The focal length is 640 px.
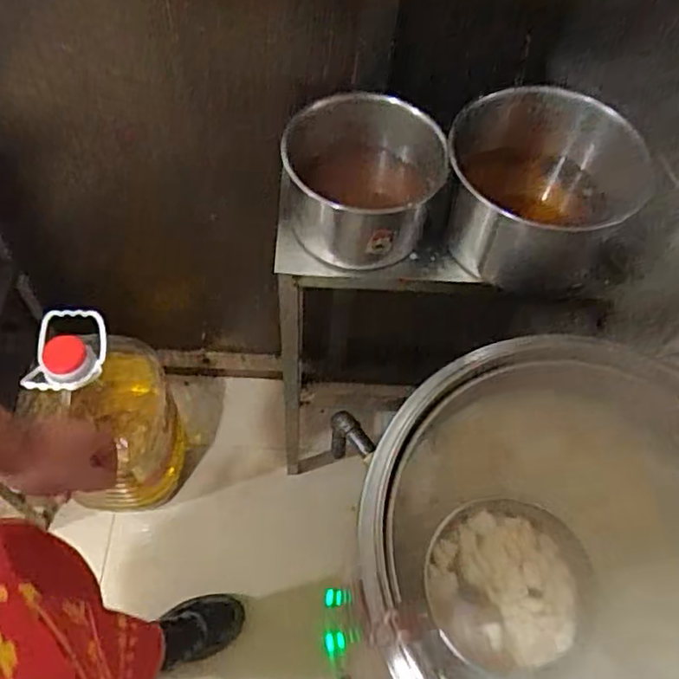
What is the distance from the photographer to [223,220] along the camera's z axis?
4.202ft

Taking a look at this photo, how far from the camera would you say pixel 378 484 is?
0.705 m

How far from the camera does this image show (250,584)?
4.560 feet

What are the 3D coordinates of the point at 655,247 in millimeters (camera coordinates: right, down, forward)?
(376, -110, 763)

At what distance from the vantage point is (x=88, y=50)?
0.920 meters

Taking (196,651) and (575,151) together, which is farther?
(196,651)

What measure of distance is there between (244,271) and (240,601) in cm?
71.2

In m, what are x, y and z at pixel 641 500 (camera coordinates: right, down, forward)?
(0.365, 0.194, 0.774)

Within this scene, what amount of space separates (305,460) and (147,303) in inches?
20.65

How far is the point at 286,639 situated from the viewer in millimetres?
1327

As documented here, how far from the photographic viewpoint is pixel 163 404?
1.341m

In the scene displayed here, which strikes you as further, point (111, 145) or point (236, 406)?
point (236, 406)

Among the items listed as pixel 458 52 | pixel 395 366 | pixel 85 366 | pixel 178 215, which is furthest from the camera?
pixel 395 366

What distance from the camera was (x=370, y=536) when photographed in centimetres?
69.4

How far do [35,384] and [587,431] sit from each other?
0.831 m

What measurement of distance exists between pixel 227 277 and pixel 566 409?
84.8 cm

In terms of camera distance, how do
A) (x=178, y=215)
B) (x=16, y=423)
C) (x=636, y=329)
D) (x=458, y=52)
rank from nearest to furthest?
(x=16, y=423)
(x=636, y=329)
(x=458, y=52)
(x=178, y=215)

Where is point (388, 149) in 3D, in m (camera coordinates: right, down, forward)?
(0.065, -0.251, 0.844)

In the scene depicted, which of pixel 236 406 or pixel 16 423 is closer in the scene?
pixel 16 423

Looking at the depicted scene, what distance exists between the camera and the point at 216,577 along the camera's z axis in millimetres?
1397

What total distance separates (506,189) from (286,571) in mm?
950

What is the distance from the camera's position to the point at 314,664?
1.299 m

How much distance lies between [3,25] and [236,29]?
0.314 metres
